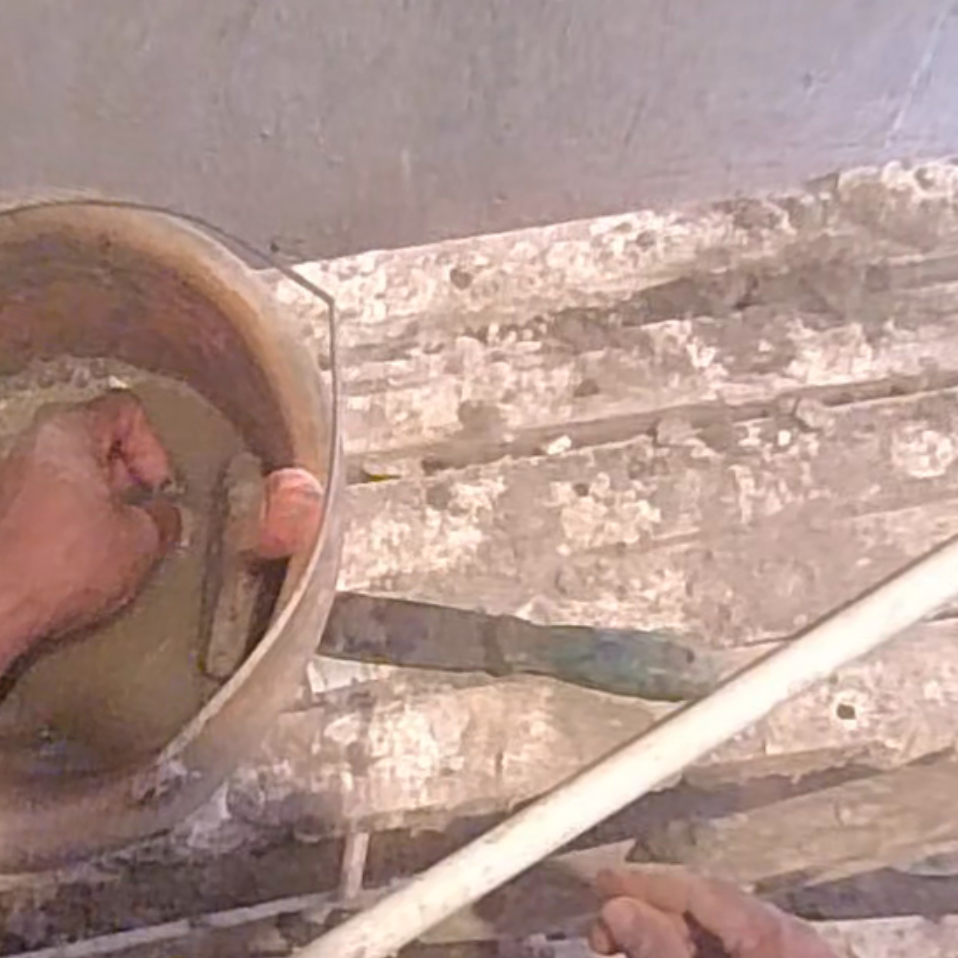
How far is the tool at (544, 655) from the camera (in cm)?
58.6
